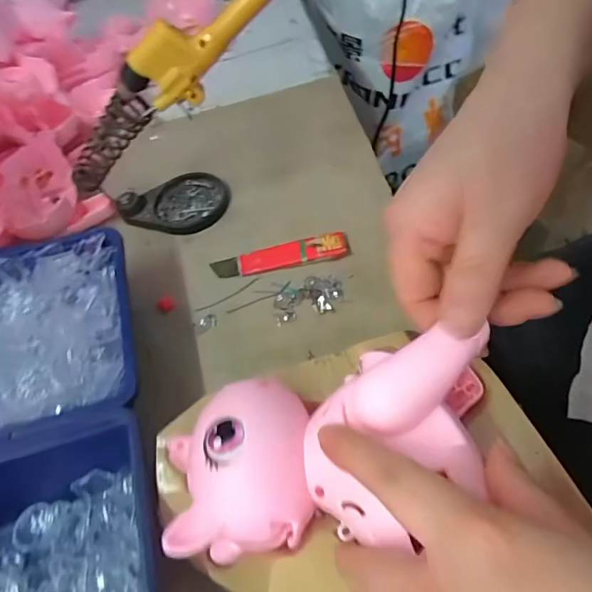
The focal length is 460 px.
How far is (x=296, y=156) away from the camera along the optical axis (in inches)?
16.46

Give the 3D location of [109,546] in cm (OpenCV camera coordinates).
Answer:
(-9.7, 13.1, 23.9)

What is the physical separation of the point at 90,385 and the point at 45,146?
0.955ft

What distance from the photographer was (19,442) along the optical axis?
0.240m

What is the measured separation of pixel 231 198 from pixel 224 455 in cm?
26.5

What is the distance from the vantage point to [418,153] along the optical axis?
2.794 feet

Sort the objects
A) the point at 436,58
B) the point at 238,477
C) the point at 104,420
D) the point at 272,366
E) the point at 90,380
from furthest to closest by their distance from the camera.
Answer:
the point at 436,58, the point at 272,366, the point at 90,380, the point at 104,420, the point at 238,477

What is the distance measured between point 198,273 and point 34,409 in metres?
0.151

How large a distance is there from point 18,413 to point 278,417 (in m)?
0.162

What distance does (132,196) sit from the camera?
0.400 metres

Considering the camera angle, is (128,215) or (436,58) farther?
(436,58)

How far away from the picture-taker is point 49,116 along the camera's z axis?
0.484 m

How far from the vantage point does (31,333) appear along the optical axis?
0.291m

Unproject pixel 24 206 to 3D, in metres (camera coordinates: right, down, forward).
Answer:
(-0.241, -0.079, 0.406)

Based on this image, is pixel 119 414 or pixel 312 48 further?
pixel 312 48

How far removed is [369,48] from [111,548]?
2.346ft

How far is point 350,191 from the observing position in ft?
1.279

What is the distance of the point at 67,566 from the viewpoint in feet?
0.798

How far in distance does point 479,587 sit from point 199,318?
0.860ft

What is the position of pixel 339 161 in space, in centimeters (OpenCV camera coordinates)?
(3.9, -12.1, 41.2)

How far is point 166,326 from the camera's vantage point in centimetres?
34.8

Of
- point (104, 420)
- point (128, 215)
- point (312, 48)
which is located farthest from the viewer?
point (312, 48)

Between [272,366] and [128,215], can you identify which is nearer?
[272,366]
